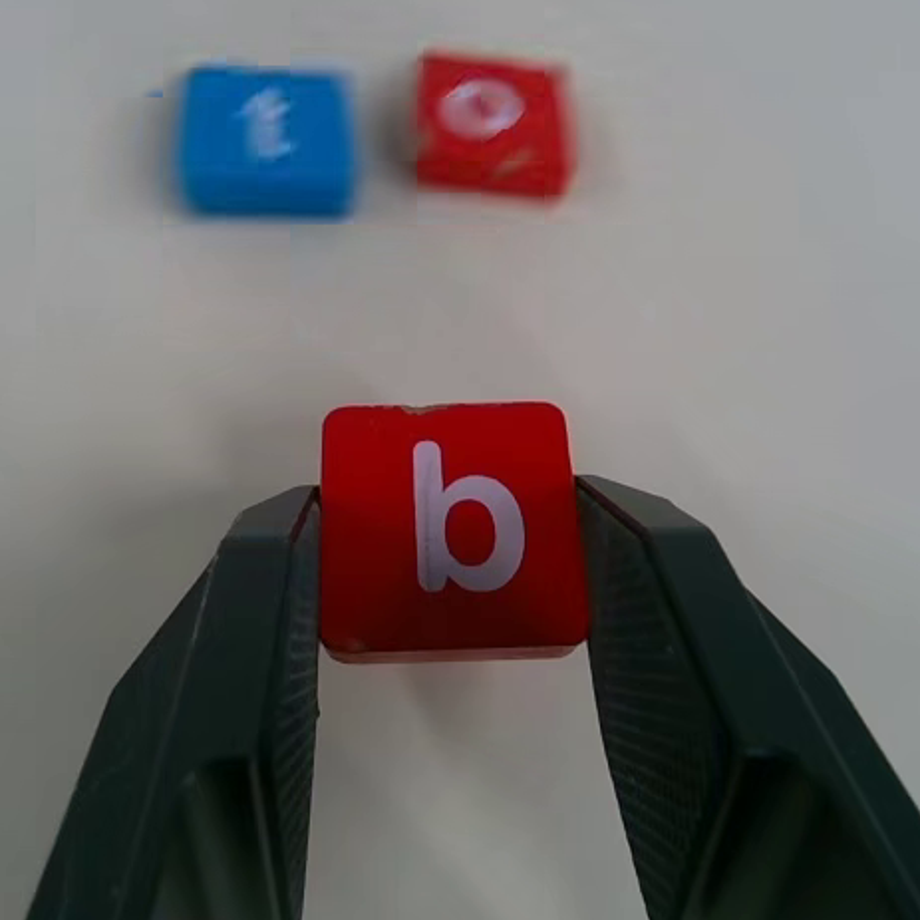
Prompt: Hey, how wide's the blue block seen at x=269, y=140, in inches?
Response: 1.3 in

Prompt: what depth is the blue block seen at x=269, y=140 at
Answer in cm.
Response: 15.2 cm

